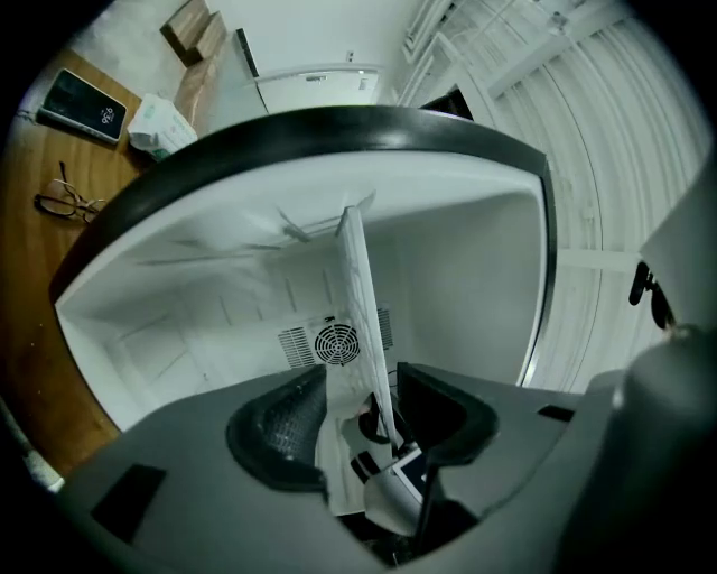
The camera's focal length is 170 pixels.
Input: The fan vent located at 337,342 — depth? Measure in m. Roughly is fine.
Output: 0.28 m
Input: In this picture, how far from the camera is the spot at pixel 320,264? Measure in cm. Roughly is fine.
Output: 26 cm
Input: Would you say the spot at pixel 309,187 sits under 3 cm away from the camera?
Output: No
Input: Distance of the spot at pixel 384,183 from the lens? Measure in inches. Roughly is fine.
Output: 3 in
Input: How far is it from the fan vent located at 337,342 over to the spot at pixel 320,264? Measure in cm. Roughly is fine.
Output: 14 cm
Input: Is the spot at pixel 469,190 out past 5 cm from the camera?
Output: Yes
